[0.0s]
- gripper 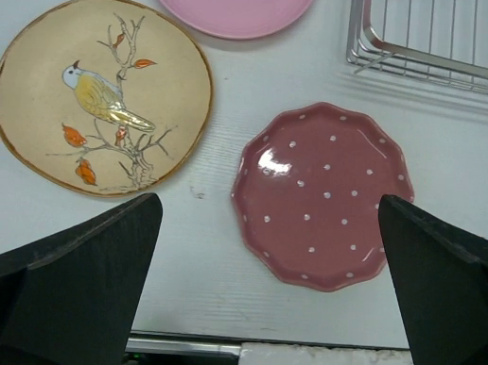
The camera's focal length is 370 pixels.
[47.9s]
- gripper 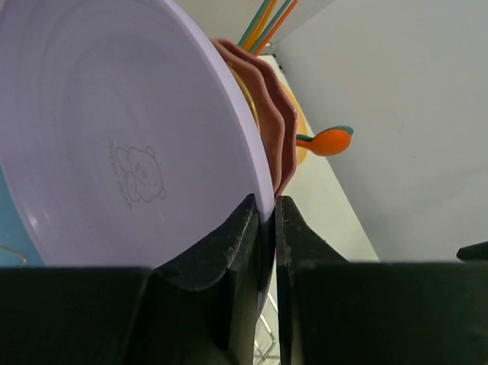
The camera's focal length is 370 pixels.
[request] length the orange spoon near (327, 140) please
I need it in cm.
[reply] 5.5cm.
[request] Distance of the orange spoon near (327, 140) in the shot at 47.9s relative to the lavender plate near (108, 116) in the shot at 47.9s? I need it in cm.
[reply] 24.2cm.
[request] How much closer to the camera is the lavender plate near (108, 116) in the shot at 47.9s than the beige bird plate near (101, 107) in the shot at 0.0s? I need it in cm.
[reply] 17.0cm.
